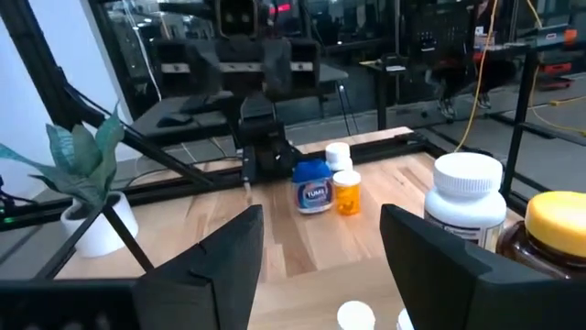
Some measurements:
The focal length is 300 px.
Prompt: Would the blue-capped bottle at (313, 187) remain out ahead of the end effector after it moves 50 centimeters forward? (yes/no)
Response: no

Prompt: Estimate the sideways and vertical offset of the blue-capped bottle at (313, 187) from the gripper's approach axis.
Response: right: 1.3 centimeters, down: 14.9 centimeters

